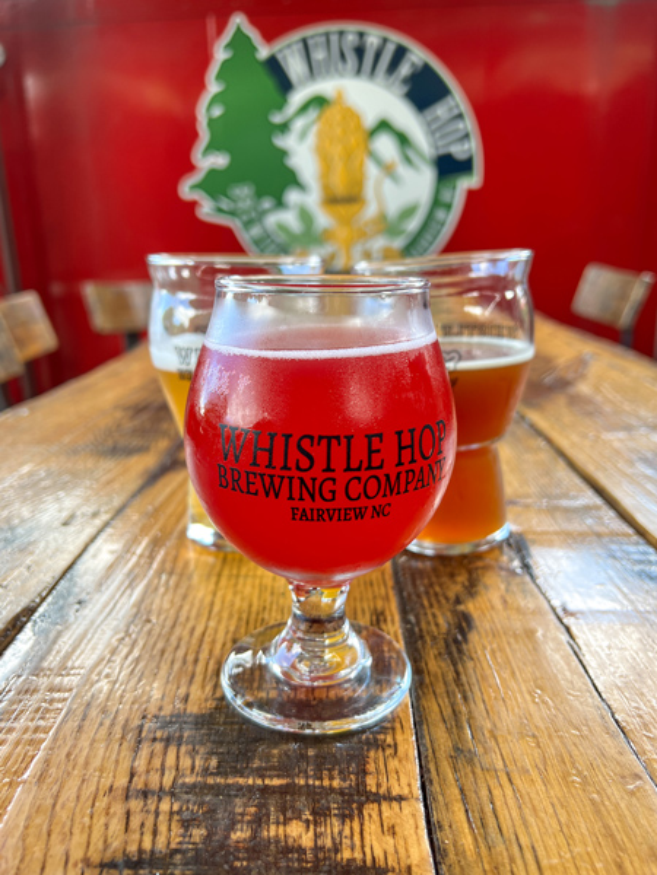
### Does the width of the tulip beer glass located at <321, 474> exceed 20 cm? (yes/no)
No.

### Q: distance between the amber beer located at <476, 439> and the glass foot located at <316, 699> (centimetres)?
~16.9 cm.

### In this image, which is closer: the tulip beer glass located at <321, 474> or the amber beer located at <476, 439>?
The tulip beer glass.

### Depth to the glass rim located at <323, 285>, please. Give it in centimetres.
~37.6 cm.

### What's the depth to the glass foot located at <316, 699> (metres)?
~0.393 m.

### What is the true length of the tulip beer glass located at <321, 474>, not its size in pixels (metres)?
~0.163 m.

